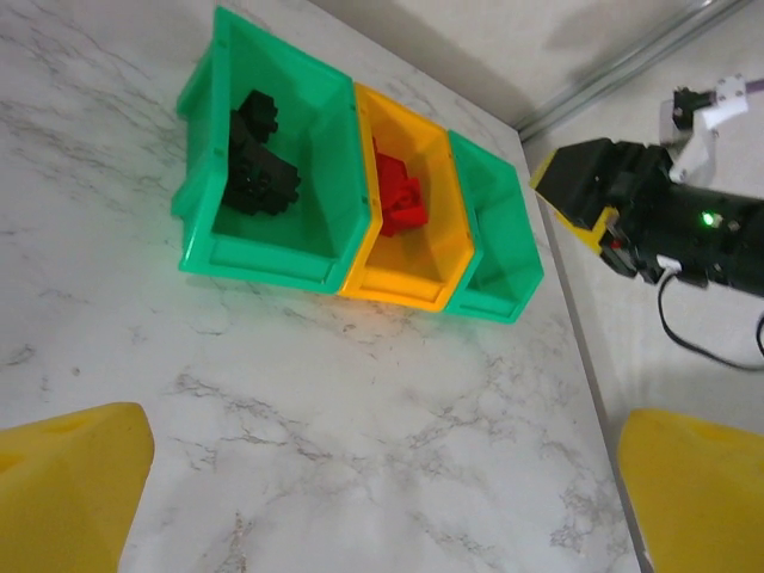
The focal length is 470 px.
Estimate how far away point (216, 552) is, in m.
0.27
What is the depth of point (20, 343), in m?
0.25
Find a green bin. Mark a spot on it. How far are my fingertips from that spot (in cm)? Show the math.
Where the fingertips would meet: pixel (385, 430), depth ≈ 9.5 cm
Green bin: pixel (338, 214), depth ≈ 36.3 cm
Forward = object depth − fingertip depth = 36.3 − 9.5 = 26.8 cm
Right of the fingertips ≈ -3.3 cm
Down from the fingertips ≈ -8.4 cm
Straight-line distance = √(forward² + right² + down²) = √(26.8² + (-3.3)² + (-8.4)²) = 28.3 cm
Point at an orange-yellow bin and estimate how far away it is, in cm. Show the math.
Location: (436, 256)
Edge pixels: (404, 305), (418, 116)
Size in pixels = √((418 − 404)² + (305 − 116)²) = 190 px
True size ≈ 18.3 cm
Distance from the camera = focal length × true size / size in pixels = 470 × 18.3 / 190 = 45.3 cm
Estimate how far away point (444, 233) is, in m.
0.44
